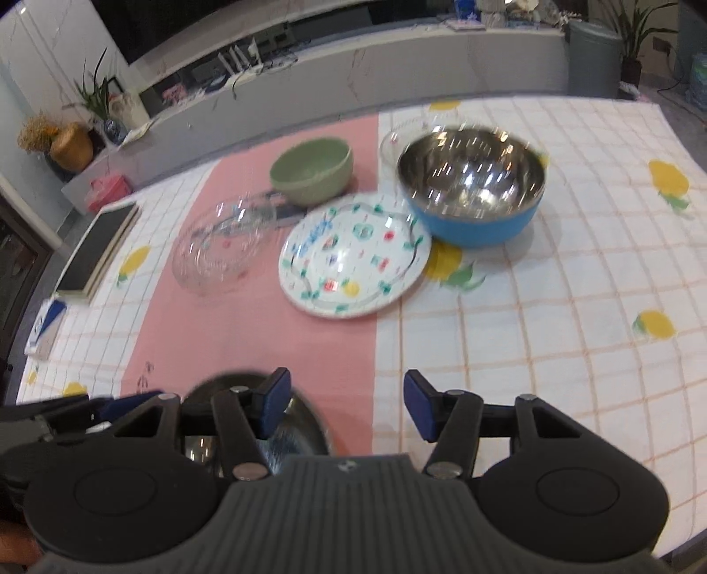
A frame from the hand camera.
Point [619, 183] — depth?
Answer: 10.8 inches.
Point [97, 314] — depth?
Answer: 16.0 inches.
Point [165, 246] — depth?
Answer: 17.1 inches.
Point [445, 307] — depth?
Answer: 10.3 inches.
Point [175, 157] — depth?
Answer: 59.6 inches.
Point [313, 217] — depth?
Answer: 13.7 inches.
